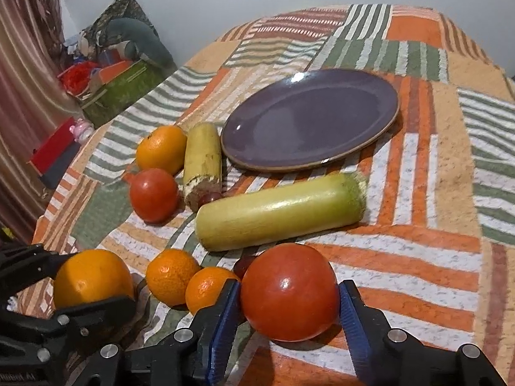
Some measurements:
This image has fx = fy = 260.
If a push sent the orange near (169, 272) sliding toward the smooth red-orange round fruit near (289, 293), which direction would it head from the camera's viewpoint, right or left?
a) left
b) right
b)
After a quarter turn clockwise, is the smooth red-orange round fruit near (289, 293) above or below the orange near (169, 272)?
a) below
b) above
a)
